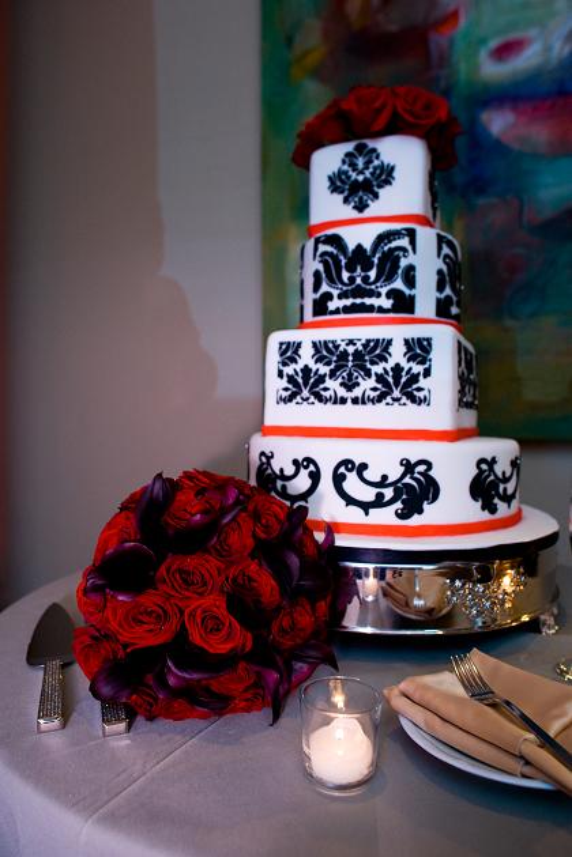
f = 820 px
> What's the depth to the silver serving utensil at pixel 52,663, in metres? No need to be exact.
Looks like 0.81 metres.
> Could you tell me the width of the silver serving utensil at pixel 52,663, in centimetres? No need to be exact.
Around 5 centimetres across.
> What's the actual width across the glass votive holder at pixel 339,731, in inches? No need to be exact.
2 inches
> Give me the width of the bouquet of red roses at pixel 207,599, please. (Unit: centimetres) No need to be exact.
Around 25 centimetres, I'd say.
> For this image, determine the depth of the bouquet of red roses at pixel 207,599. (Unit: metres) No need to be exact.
The depth is 0.72 metres.
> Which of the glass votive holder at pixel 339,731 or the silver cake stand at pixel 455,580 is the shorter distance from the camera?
The nearer one is the glass votive holder.
